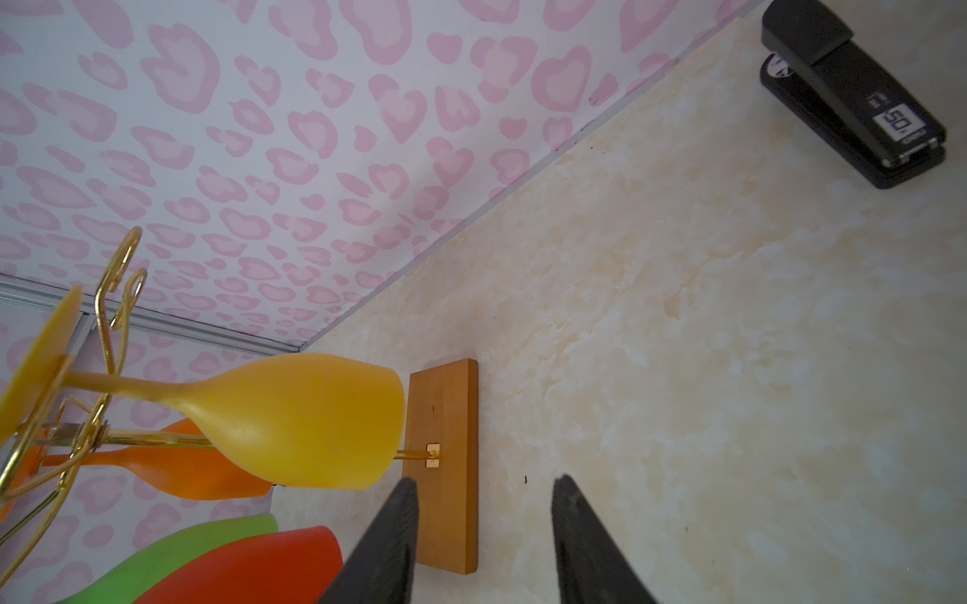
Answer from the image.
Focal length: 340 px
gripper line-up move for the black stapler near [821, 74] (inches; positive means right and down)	+9.5, -4.6
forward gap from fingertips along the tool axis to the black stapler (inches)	8.5
